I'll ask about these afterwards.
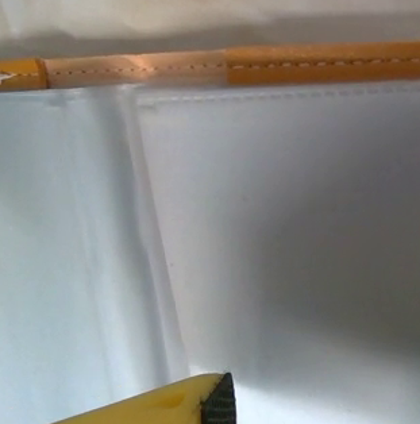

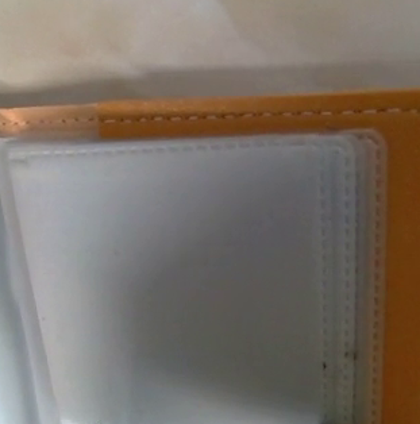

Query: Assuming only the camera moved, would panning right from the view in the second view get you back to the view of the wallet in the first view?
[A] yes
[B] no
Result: B
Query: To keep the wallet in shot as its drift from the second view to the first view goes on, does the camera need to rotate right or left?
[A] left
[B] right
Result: B
